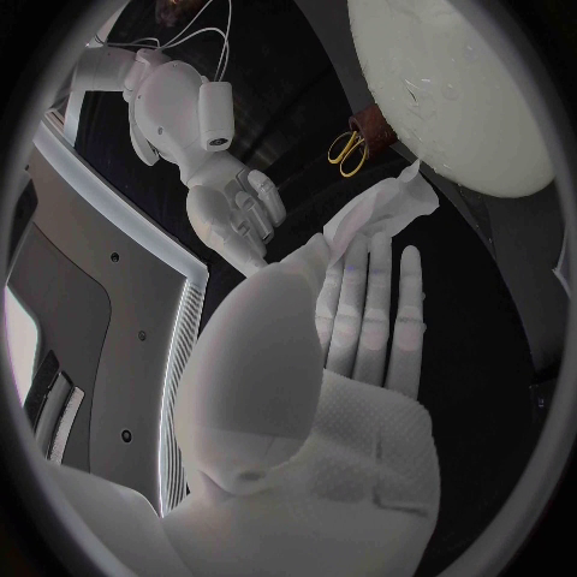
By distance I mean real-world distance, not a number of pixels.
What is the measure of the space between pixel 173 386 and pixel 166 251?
39.48 inches

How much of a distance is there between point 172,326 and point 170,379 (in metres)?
0.373

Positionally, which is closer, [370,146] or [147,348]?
[370,146]

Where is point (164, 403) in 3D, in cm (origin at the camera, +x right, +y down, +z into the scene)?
(-98.8, 71.2, 93.5)

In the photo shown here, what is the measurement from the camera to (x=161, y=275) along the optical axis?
123.0 centimetres

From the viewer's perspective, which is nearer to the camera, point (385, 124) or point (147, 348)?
point (385, 124)

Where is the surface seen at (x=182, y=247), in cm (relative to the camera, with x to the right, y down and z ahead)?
(-113.8, -36.5, 148.1)

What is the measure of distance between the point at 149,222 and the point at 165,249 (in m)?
0.276

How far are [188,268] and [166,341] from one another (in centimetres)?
65.1

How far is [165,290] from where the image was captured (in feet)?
4.044

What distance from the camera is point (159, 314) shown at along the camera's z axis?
1136mm

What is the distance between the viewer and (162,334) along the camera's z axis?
1.120 metres

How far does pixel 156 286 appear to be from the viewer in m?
1.165

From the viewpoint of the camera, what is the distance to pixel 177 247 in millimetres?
1431

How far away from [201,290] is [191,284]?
117mm

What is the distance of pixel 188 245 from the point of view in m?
1.529

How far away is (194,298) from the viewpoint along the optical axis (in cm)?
147.6

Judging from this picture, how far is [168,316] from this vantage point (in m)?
1.211

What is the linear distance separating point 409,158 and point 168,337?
170.2cm

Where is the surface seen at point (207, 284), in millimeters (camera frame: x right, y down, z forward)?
(-885, -50, 1618)
